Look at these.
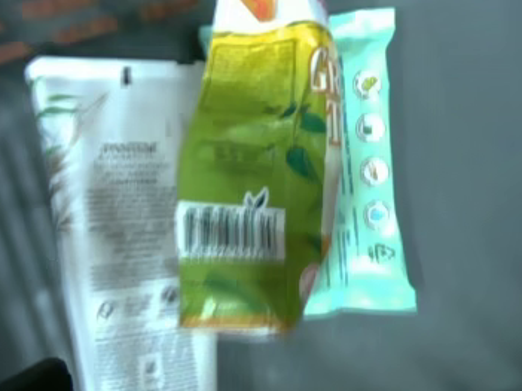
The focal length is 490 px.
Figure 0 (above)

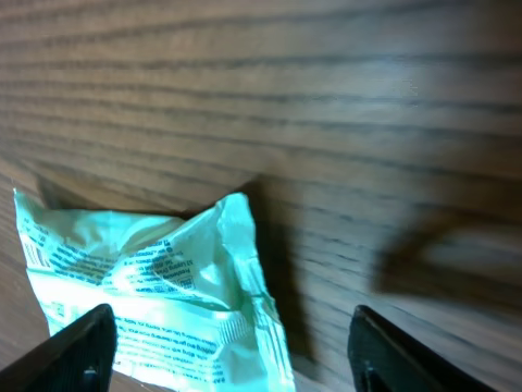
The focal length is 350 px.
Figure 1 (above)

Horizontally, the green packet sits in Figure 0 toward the right.
